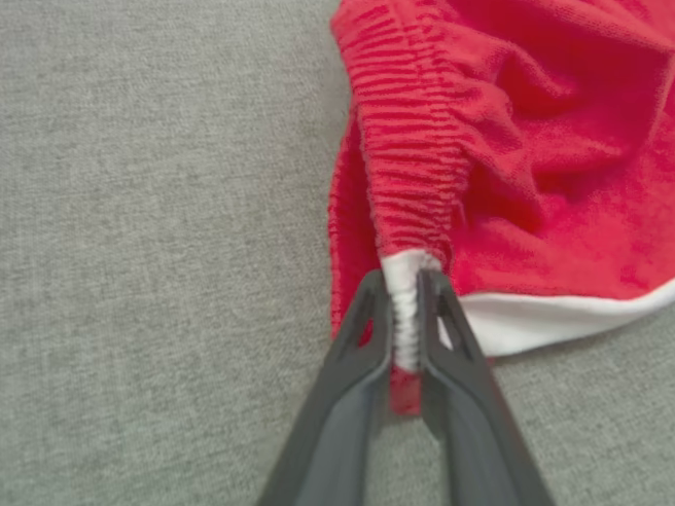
> Say the depth of the surface at x=531, y=120. No need to be exact. Write numbers in words.
Thirteen centimetres.
> quick check: the surface at x=644, y=256 or the elastic waistband at x=404, y=203 closer to cam?
The elastic waistband at x=404, y=203.
> Which one's further back, the surface at x=315, y=150 or the surface at x=26, y=310?
The surface at x=315, y=150.
> In this picture, how far from the camera is the surface at x=140, y=265? No need to be exact. Write numbers in words.
Thirteen centimetres.
> If you measured straight from the surface at x=315, y=150 to the elastic waistband at x=404, y=203 with a ruler, what would you get? No need to be exact. Write numbers in words.
Six centimetres.
